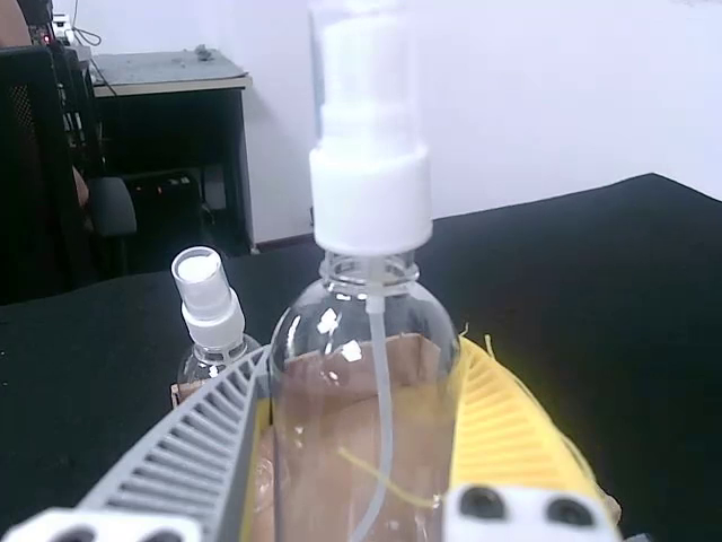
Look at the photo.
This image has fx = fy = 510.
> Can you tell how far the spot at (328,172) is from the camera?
~9.6 centimetres
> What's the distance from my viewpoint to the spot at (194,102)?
~166.0 centimetres
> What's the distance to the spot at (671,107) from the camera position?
~64.9 centimetres
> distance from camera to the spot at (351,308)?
~10.5 centimetres
